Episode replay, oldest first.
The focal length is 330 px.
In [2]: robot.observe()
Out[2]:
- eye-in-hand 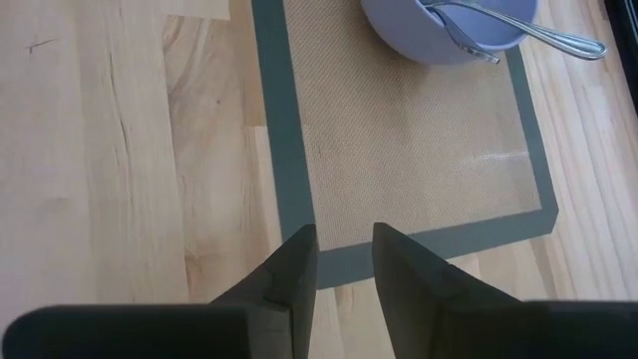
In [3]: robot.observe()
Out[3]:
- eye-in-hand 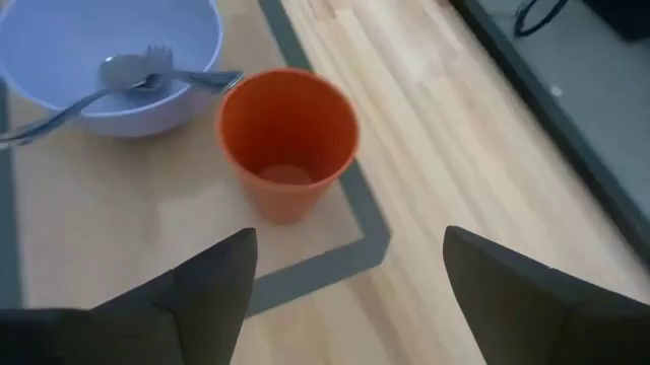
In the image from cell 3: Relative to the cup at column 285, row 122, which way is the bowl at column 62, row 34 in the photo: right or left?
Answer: left
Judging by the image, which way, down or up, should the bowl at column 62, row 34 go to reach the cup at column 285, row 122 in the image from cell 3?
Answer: down
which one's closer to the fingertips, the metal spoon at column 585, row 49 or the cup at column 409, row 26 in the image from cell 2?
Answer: the cup
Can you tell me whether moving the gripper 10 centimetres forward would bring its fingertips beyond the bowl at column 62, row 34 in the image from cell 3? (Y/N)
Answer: N
